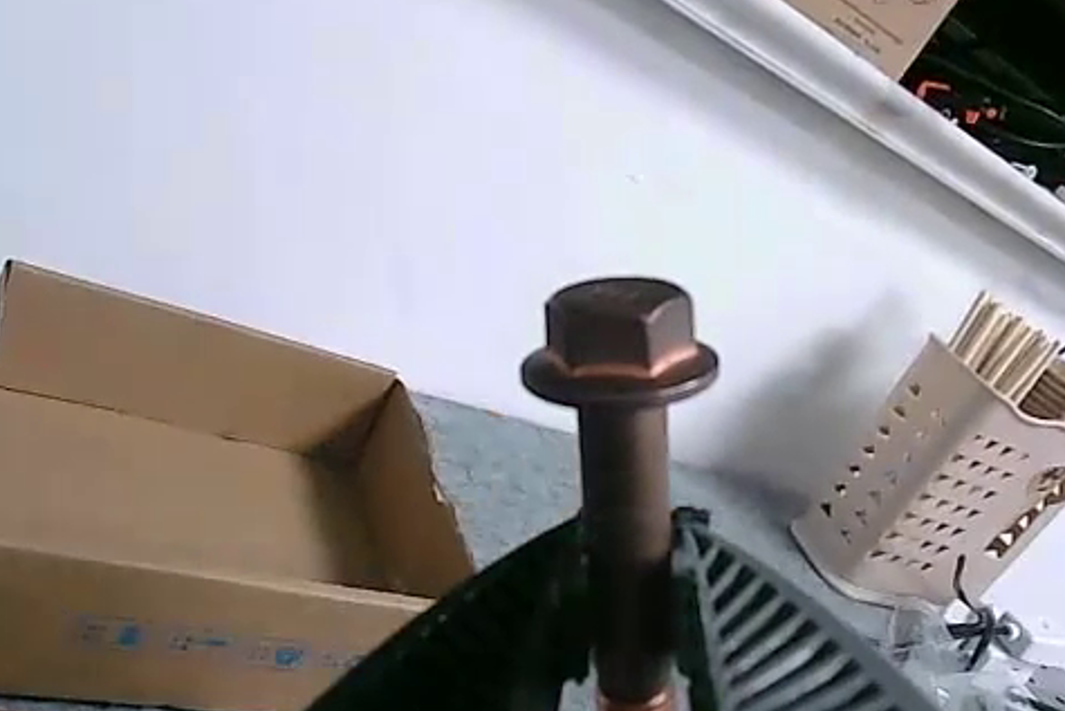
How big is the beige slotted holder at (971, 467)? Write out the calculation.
True size ≈ 23.1 cm
Opposite edges: (856, 592), (1057, 354)
Apparent size = √((1057 − 856)² + (592 − 354)²) = 312 px
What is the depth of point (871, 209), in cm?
63.7
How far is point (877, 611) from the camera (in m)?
0.69
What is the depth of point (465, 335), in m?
0.56
